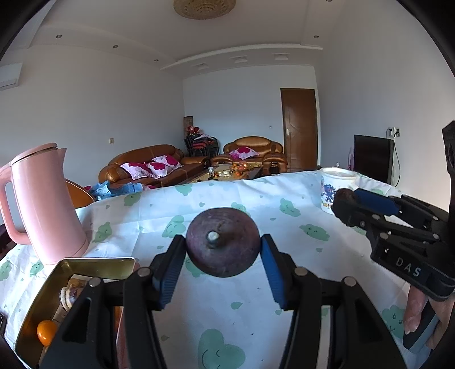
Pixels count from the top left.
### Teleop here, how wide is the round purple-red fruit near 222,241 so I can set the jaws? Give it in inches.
About 1.9 in

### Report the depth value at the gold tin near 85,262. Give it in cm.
About 18.4 cm

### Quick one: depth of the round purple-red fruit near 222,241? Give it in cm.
About 9.7 cm

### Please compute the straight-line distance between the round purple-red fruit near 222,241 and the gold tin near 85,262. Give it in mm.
About 235 mm

